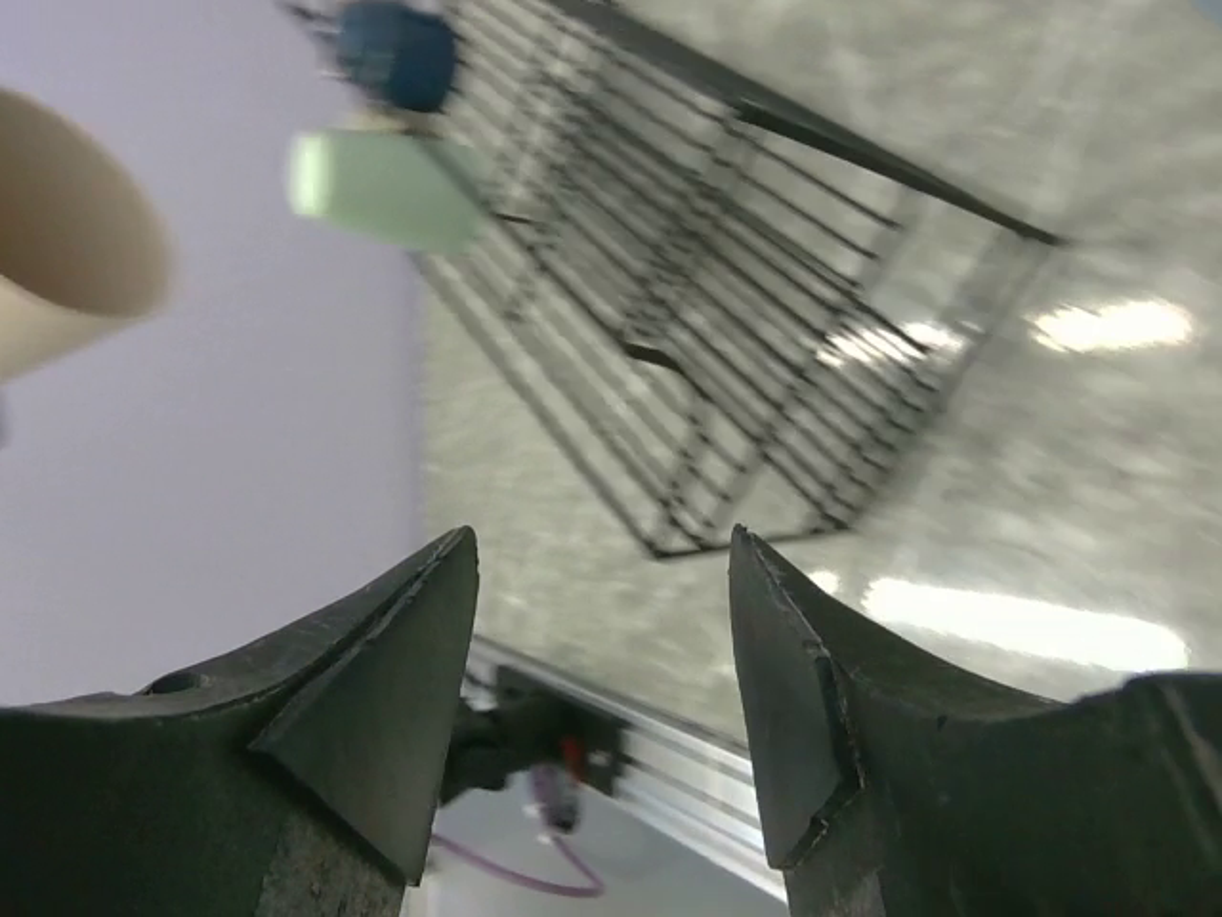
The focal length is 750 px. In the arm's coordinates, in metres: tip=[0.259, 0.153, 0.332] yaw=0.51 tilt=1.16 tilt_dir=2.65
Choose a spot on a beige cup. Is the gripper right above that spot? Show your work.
Beige cup: pixel (83, 237)
Spot straight below the gripper: (1148, 495)
Offset right in the image ≈ -0.220 m
Offset up in the image ≈ 0.100 m
Image right, in the arm's axes = (cos(yaw), sin(yaw)) = (cos(0.51), sin(0.51)) = (0.873, 0.488)
Image up, in the arm's axes = (-sin(yaw), cos(yaw)) = (-0.488, 0.873)
Move = offset right × image right + offset up × image up = -0.220 × (0.873, 0.488) + 0.100 × (-0.488, 0.873) = (-0.241, -0.020) m
Goal = tip + move = (0.259, 0.153) + (-0.241, -0.020) = (0.018, 0.133) m
Distance to move = √((-0.241)² + (-0.020)²) = 0.242 m
Lined up (within 0.02 m)? 0.242 ≥ 0.02, so no
